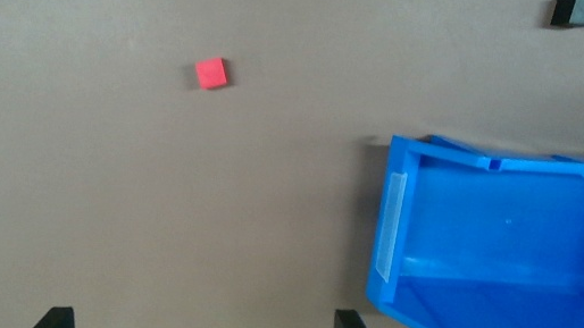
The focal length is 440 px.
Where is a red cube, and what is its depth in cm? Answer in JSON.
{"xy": [210, 70], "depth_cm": 58.1}
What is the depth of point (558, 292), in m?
0.67
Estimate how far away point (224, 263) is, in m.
0.68
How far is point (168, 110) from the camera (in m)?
0.63
